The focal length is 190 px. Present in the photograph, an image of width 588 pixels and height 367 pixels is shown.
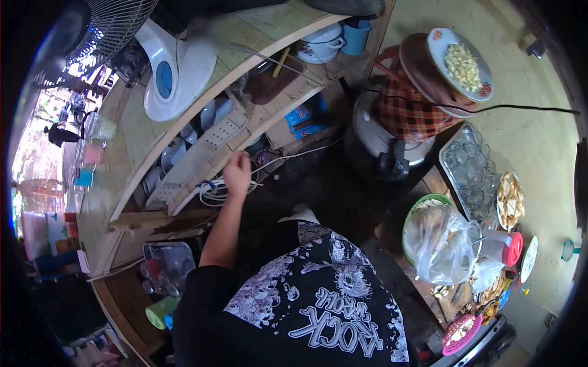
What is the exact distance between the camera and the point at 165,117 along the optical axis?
0.347 metres

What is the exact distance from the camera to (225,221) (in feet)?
1.378

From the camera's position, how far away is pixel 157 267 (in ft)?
2.029

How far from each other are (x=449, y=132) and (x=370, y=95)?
366 mm

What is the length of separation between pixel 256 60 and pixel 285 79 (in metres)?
0.330

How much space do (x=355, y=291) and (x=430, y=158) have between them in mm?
632

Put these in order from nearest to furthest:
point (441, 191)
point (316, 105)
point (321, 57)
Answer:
point (441, 191) < point (321, 57) < point (316, 105)

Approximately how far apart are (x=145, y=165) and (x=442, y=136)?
1.011 m

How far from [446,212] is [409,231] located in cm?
13.5

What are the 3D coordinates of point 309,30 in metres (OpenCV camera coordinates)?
(0.020, -0.403, 0.372)

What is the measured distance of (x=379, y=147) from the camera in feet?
2.049

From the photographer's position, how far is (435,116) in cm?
36.7

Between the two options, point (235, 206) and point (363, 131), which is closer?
point (235, 206)

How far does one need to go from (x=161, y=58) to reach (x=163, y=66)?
3.1cm

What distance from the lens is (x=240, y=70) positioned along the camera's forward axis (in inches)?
14.39

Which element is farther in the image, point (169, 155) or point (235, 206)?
point (169, 155)

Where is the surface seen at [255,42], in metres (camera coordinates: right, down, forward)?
(-0.114, -0.349, 0.355)

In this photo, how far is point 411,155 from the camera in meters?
0.602

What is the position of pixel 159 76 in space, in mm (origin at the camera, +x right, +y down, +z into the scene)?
(-356, -270, 310)

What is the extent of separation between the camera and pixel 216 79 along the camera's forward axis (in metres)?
0.356

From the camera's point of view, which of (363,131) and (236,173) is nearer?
(236,173)

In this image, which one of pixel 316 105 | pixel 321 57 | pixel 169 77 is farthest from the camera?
pixel 316 105

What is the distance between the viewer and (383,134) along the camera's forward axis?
62.8cm
